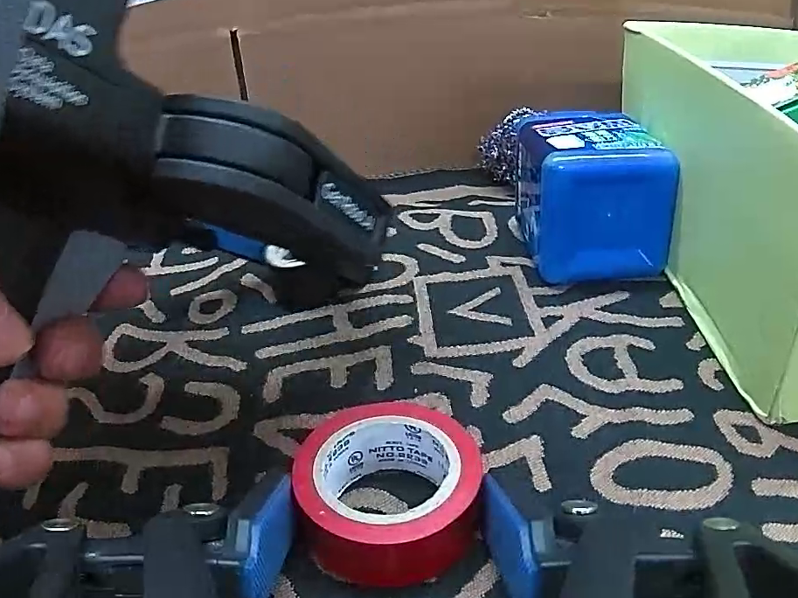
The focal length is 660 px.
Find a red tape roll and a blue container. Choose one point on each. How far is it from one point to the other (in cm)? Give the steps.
Red tape roll: pixel (410, 548), depth ≈ 12.5 cm
Blue container: pixel (600, 184), depth ≈ 21.9 cm
Difference in the image plane ≈ 11.8 cm
Depth difference = 21.9 − 12.5 = 9.4 cm
Total distance = √(difference in the image plane² + depth difference²) = √(11.8² + 9.4²) = 15.1 cm
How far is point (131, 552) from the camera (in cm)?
8.6
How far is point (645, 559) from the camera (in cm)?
8.2
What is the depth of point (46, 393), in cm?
12.6
